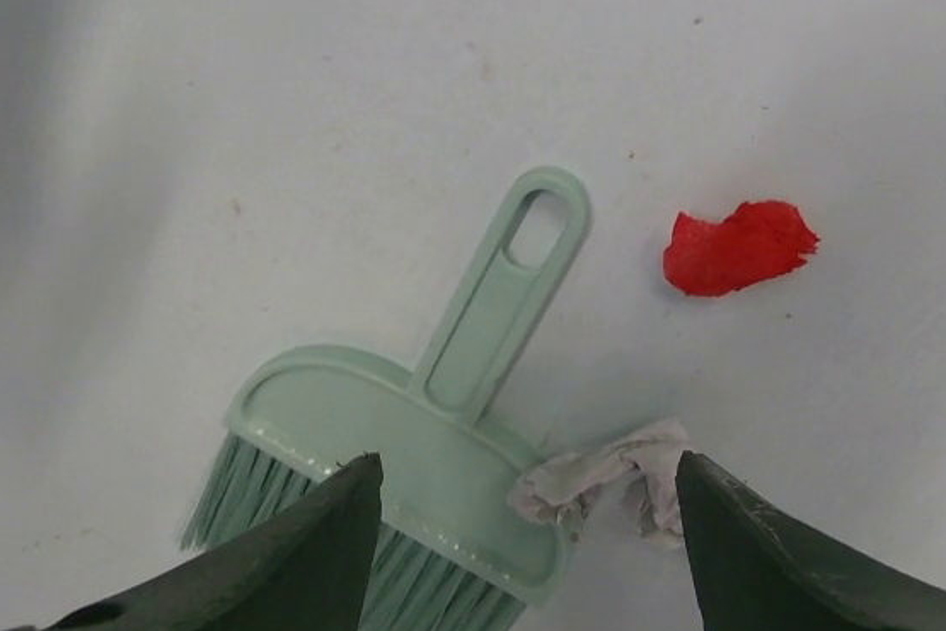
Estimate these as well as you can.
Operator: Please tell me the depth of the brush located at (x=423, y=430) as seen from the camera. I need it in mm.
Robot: About 240 millimetres.
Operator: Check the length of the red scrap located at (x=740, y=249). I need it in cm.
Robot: It's about 3.8 centimetres long.
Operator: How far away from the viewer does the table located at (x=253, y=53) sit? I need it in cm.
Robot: It's about 17.8 centimetres away.
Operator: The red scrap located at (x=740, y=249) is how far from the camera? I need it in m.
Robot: It's 0.170 metres away.
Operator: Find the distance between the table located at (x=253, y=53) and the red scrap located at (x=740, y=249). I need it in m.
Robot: It comes to 0.139 metres.
